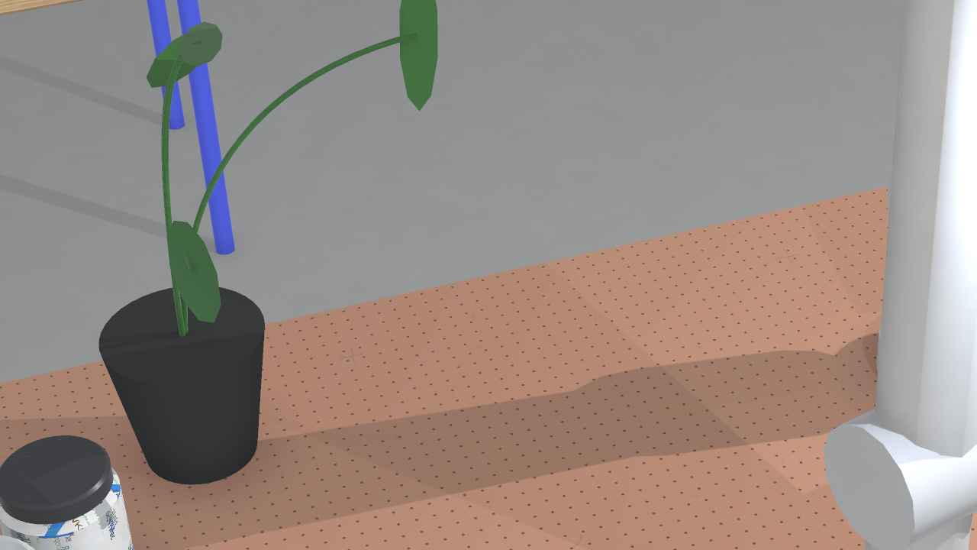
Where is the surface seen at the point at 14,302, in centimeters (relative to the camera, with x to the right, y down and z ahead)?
(-65.9, 3.8, 270.4)

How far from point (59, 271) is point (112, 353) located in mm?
1517

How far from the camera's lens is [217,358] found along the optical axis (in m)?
1.278

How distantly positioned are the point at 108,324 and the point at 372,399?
0.655ft

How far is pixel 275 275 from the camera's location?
2.727m

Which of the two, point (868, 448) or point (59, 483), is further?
point (59, 483)

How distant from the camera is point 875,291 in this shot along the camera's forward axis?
147.4 centimetres

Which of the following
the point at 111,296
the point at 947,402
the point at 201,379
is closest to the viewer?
the point at 947,402

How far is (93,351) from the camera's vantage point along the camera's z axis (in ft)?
8.533

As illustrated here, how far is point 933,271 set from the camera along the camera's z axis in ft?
3.256

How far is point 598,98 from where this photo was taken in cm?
308.9

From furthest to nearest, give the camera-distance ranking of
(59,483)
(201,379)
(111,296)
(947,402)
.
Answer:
(111,296) → (201,379) → (59,483) → (947,402)

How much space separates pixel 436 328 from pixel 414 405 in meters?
0.093

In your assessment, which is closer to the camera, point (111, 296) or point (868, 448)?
point (868, 448)

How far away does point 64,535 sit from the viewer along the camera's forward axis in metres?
1.177

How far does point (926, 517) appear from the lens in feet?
3.463

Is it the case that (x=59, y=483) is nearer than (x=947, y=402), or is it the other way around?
(x=947, y=402)

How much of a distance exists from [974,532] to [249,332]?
49.2 centimetres

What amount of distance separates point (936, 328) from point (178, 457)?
0.542 m

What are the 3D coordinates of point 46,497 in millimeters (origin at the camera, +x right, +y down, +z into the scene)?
(-267, 134, 1174)

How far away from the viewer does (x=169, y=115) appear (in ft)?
3.967

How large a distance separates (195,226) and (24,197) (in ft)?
5.726

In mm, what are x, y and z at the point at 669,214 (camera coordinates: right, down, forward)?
(262, -88, 2805)
